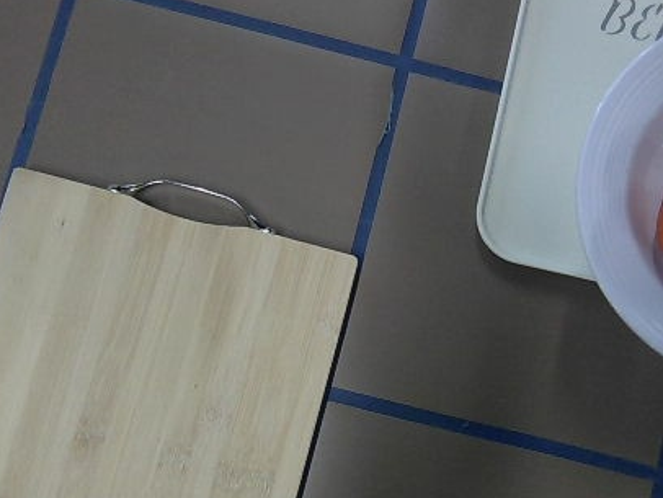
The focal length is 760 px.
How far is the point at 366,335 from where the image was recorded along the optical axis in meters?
0.519

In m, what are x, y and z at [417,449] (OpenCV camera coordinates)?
(0.058, 0.137, 0.506)

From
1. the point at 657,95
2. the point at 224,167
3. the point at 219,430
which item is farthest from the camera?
the point at 224,167

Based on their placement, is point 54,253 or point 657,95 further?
point 54,253

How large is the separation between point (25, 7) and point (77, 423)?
29.5cm

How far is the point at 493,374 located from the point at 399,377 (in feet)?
0.215

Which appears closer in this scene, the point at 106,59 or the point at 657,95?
the point at 657,95

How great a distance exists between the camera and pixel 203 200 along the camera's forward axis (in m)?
0.533

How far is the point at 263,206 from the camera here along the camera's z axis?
53.3 centimetres

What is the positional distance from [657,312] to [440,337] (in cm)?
14.8

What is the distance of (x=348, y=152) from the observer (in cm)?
53.7

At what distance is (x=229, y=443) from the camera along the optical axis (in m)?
0.498

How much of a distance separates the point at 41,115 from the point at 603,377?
0.432 metres

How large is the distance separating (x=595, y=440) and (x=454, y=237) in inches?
6.68

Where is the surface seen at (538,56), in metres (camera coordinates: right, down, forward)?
(0.148, -0.137, 0.545)

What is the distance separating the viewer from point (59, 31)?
0.551 m

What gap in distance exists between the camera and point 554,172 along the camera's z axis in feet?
1.750

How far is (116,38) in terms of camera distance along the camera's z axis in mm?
550

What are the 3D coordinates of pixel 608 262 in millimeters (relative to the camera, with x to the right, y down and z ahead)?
(158, 7, 427)

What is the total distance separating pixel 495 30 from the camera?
55.0 centimetres

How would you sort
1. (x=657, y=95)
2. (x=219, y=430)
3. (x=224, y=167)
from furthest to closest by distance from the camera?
(x=224, y=167) → (x=219, y=430) → (x=657, y=95)

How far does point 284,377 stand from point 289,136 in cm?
16.9
